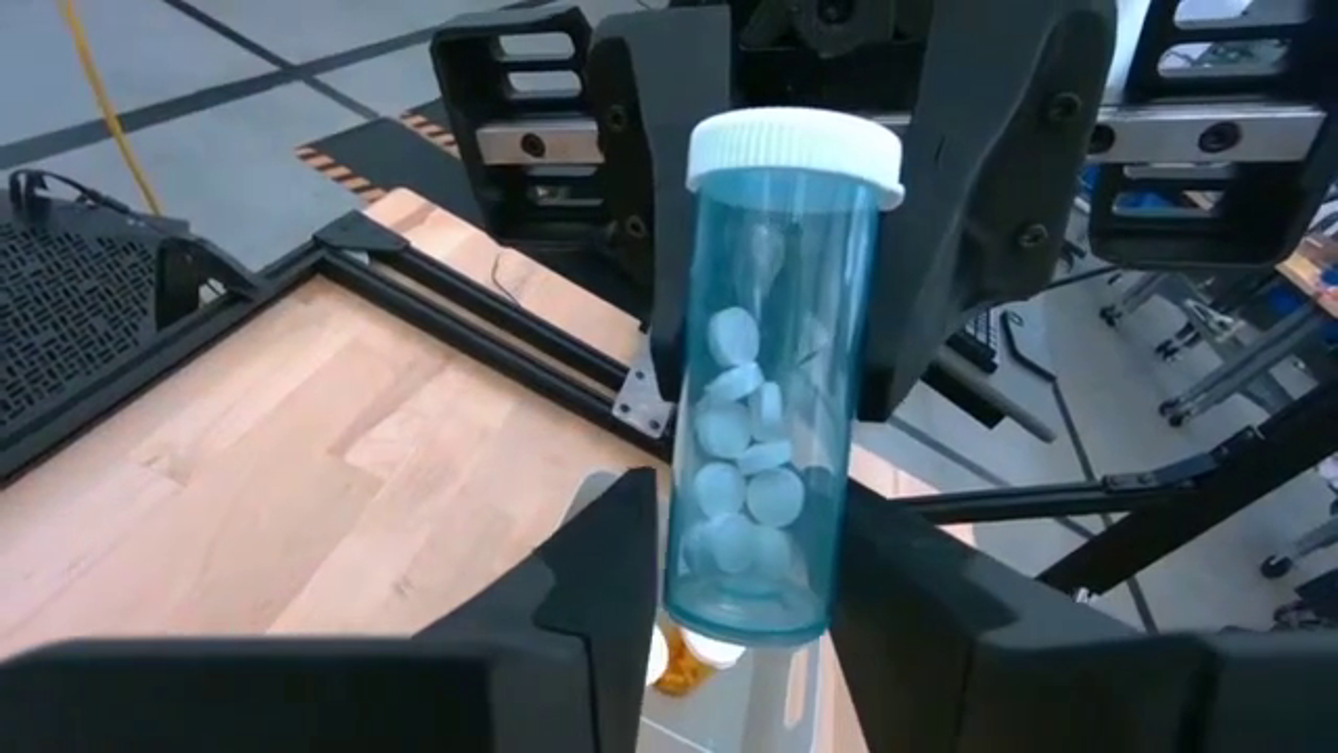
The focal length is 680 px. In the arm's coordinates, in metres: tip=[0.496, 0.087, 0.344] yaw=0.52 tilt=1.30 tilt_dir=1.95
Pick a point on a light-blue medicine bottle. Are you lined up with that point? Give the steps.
Light-blue medicine bottle: at (764, 398)
Going straight down, the gripper lands at: (736, 500)
Offset right in the picture ≈ -0.013 m (measured parallel to the ground, though from here the point appears right of the landing spot)
Offset up in the picture ≈ -0.011 m (measured parallel to the ground, though from here the point appears above the landing spot)
Picture right, in the arm's axes = (cos(yaw), sin(yaw)) = (cos(0.52), sin(0.52)) = (0.868, 0.497)
Picture up, in the arm's axes = (-sin(yaw), cos(yaw)) = (-0.497, 0.868)
Move = offset right × picture right + offset up × picture up = -0.013 × (0.868, 0.497) + (-0.011) × (-0.497, 0.868) = (-0.006, -0.016) m
Goal = tip + move = (0.496, 0.087) + (-0.006, -0.016) = (0.490, 0.071) m
Length of the move = √((-0.006)² + (-0.016)²) = 0.017 m
Lined up (within 0.02 m)? 0.017 < 0.02, so yes
